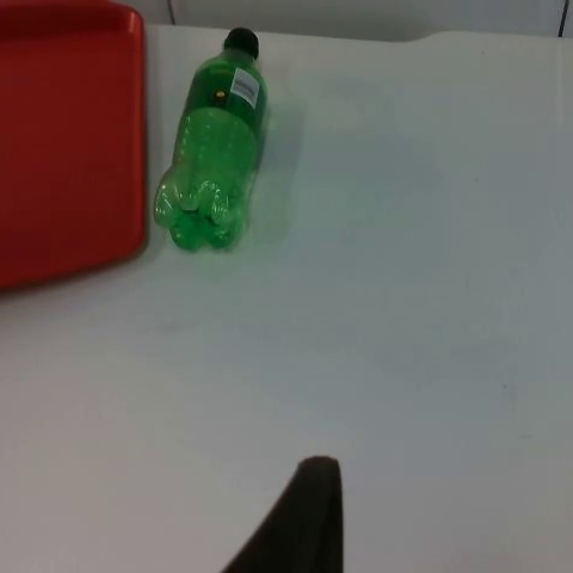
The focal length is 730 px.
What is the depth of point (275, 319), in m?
0.484
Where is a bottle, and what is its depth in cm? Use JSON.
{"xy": [203, 191], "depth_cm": 49.3}
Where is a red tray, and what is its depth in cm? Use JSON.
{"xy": [68, 59], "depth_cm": 68.3}
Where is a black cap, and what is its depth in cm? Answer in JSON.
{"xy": [240, 38], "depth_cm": 63.2}
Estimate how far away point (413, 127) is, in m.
0.614
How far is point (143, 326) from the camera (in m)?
0.481
